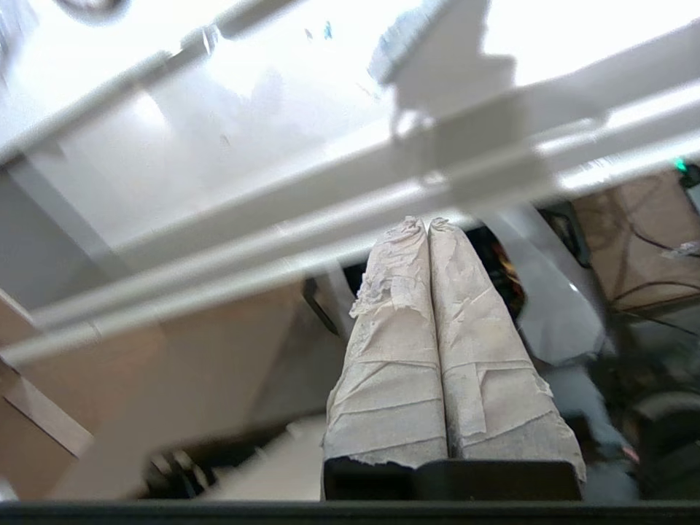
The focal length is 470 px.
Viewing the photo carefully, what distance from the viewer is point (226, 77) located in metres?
0.615

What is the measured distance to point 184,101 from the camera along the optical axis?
653 mm

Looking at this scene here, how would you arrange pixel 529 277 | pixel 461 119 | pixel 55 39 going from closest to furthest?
pixel 55 39 → pixel 461 119 → pixel 529 277

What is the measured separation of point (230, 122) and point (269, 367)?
29.35 inches

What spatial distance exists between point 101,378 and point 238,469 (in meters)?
1.528

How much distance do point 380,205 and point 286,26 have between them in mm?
248

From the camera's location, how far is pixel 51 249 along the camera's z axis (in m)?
0.839

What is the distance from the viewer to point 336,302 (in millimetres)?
1058

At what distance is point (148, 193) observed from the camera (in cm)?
77.3

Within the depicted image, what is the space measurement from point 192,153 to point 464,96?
397 millimetres

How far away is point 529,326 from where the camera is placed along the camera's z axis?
932 millimetres

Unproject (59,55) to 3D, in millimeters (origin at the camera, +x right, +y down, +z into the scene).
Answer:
(-247, -177, 419)

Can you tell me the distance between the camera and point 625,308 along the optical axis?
3.714 feet

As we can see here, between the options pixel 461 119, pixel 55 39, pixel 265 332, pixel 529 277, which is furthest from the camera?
pixel 265 332

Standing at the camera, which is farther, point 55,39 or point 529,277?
point 529,277

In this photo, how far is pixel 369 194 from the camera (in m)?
0.519

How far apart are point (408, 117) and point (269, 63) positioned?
18.4 centimetres

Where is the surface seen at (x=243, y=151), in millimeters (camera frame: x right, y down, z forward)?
(-148, -157, 678)

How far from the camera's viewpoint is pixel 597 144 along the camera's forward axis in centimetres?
38.1

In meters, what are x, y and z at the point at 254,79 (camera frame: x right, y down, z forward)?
(-0.120, -0.232, 0.607)

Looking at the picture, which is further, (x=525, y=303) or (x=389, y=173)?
(x=525, y=303)

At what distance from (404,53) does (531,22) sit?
5.44 inches
